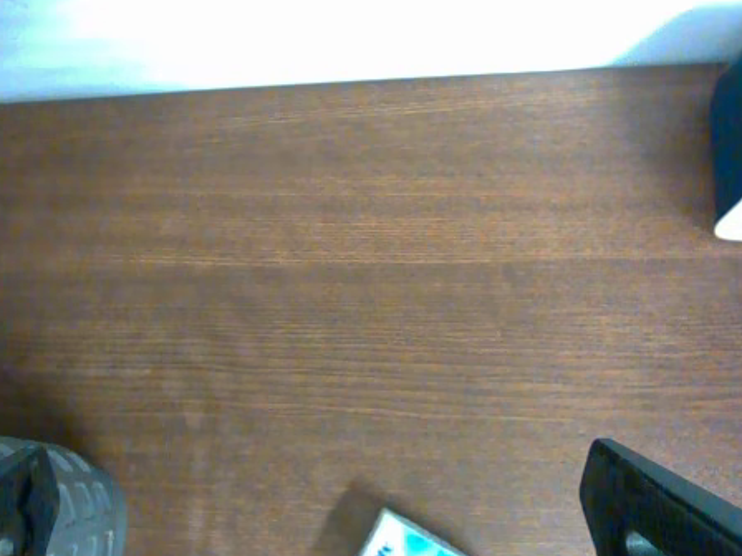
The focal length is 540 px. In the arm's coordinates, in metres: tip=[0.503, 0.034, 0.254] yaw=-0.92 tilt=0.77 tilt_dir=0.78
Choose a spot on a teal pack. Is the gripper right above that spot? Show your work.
Teal pack: pixel (413, 553)
Going straight down, the gripper lands at: (369, 459)
Offset right in the image ≈ 0.025 m
Offset up in the image ≈ -0.049 m
Image right, in the arm's axes = (cos(yaw), sin(yaw)) = (cos(-0.92), sin(-0.92)) = (0.606, -0.796)
Image up, in the arm's axes = (-sin(yaw), cos(yaw)) = (0.796, 0.606)
Move = offset right * image right + offset up * image up = 0.025 * (0.606, -0.796) + (-0.049) * (0.796, 0.606) = (-0.024, -0.050) m
Target = tip + move = (0.503, 0.034) + (-0.024, -0.050) = (0.479, -0.016) m
Distance to move = sqrt((-0.024)^2 + (-0.050)^2) = 0.055 m
Lined up (within 0.02 m)? 0.055 >= 0.02, so no
